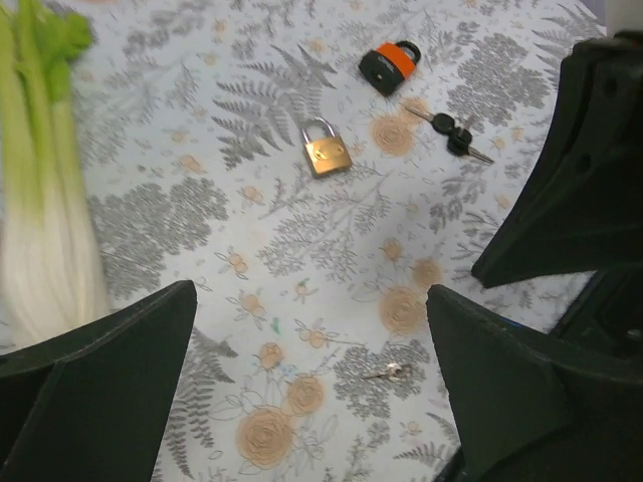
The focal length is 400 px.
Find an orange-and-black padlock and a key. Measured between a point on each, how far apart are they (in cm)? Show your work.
Orange-and-black padlock: at (387, 65), depth ≈ 37.8 cm
Key: at (443, 123), depth ≈ 39.7 cm
Offset across the image ≈ 7.8 cm
Depth offset = 39.7 - 37.8 = 1.9 cm
Total distance = √(offset across the image² + depth offset²) = √(7.8² + 1.9²) = 8.0 cm
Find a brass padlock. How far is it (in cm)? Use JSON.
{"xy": [327, 153], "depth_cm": 35.1}
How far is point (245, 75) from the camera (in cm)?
37.1
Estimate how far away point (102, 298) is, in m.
0.268
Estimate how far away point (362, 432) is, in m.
0.300
